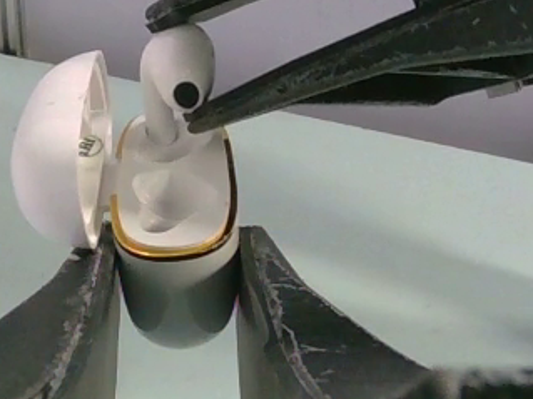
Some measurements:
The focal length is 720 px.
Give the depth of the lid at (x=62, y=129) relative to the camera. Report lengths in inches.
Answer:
4.9 in
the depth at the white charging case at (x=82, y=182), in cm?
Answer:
12.3 cm
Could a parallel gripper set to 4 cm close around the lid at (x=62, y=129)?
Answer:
Yes
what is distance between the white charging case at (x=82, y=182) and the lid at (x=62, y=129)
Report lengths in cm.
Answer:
1.0 cm
